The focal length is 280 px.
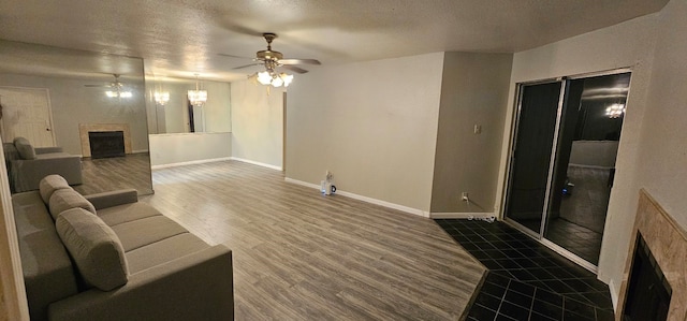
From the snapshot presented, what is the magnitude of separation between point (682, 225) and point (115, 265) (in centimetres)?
279

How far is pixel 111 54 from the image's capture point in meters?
4.48

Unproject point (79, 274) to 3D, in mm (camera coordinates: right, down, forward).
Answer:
(-1411, 609, 1526)

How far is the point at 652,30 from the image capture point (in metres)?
2.34

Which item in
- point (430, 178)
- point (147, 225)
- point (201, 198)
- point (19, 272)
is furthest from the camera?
point (201, 198)

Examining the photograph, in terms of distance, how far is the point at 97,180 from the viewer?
4719 millimetres

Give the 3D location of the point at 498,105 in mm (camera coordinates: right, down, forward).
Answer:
(2198, -776, 4039)

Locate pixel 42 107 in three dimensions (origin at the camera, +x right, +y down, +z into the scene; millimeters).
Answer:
(-4263, -745, 4035)

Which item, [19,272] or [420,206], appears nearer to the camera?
[19,272]

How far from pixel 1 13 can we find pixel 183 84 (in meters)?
5.38

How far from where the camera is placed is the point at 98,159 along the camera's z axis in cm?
470

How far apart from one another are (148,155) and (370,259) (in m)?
4.53

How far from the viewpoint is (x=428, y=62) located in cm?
404

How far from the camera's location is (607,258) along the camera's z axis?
8.70 feet

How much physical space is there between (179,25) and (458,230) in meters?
4.12

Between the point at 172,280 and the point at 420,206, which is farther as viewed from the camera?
the point at 420,206

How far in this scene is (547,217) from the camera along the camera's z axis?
3459 millimetres

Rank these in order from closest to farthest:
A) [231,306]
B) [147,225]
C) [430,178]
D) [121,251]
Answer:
[121,251] < [231,306] < [147,225] < [430,178]

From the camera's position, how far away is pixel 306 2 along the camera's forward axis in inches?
90.4

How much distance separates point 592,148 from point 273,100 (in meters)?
6.41

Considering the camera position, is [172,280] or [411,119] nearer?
[172,280]

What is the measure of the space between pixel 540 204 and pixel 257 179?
525cm

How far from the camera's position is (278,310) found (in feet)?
7.24
